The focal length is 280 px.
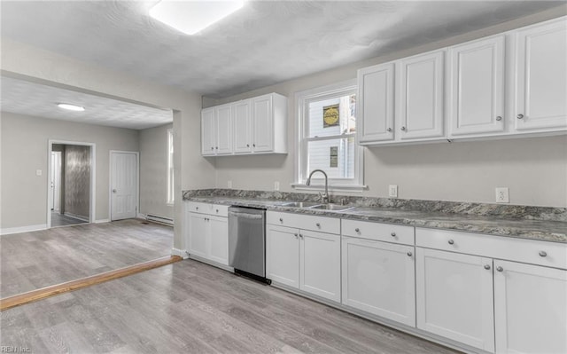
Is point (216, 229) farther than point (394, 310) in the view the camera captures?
Yes

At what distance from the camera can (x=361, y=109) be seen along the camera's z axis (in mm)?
2766

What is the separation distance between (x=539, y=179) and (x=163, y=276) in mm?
3822

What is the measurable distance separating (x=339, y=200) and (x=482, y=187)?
4.41 feet

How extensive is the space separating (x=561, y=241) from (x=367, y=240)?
1.17 metres

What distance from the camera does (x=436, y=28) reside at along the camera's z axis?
2422 mm

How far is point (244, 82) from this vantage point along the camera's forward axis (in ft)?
12.6

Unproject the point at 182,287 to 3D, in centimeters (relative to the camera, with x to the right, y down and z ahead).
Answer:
(-109, 120, 309)

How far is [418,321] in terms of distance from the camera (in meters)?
2.13

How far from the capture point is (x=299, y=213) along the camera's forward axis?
2840 millimetres

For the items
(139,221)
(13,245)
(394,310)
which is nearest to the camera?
(394,310)

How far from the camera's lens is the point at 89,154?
23.4 feet

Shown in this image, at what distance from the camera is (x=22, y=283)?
3.21m

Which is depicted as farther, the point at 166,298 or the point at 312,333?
the point at 166,298

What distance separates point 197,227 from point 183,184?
27.1 inches

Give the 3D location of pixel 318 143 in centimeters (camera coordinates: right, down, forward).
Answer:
(44, -42, 355)

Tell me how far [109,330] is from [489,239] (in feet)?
9.43

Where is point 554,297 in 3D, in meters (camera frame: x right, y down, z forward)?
(1.57, 0.70, 1.65)

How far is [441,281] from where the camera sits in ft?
6.64

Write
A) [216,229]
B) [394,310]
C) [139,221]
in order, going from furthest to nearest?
[139,221]
[216,229]
[394,310]

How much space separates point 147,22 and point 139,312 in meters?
2.49

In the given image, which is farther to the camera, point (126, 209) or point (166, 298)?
point (126, 209)

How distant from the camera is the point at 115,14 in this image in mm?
2199
